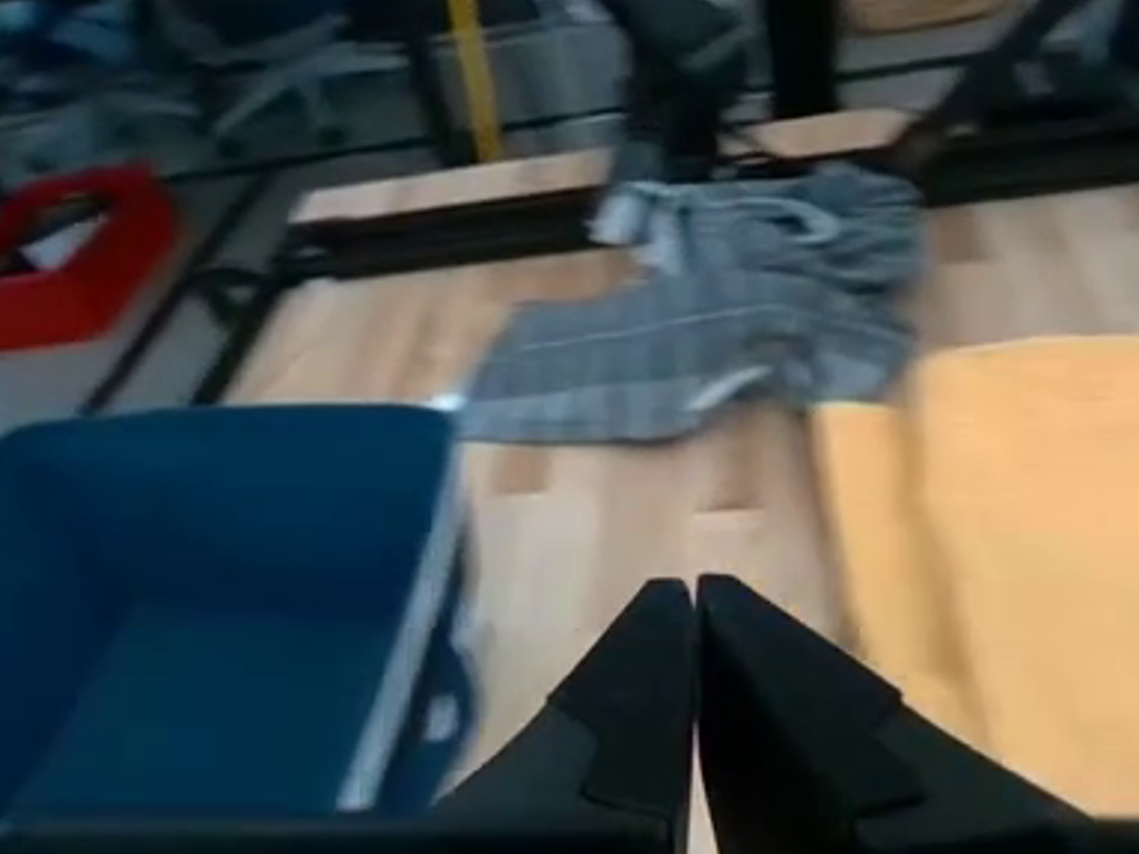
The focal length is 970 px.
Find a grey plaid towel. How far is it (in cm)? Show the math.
Pixel: (756, 313)
Edge pixels: (506, 328), (900, 286)
Apparent span = sqrt((900 - 506)^2 + (328 - 286)^2) = 396 px
True span ≈ 26.1 cm
Distance = focal length * true span / apparent span = 970 * 26.1 / 396 = 63.9 cm
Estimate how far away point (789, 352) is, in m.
0.592
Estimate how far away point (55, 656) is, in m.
0.537
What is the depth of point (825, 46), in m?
1.027
